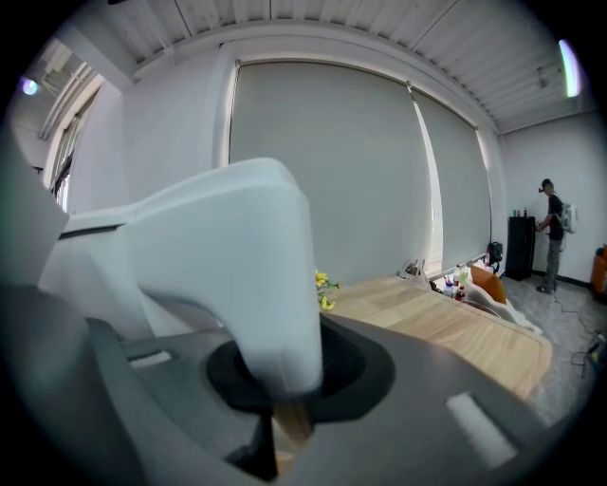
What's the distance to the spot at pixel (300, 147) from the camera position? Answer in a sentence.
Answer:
The depth of the spot at pixel (300, 147) is 83.2 centimetres.
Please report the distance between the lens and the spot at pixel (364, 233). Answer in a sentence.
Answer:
Relative to the camera, the spot at pixel (364, 233) sits at a depth of 96.0 centimetres.
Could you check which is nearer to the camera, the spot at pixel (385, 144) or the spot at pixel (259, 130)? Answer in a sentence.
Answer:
Between the spot at pixel (385, 144) and the spot at pixel (259, 130), the one that comes first in depth is the spot at pixel (259, 130).
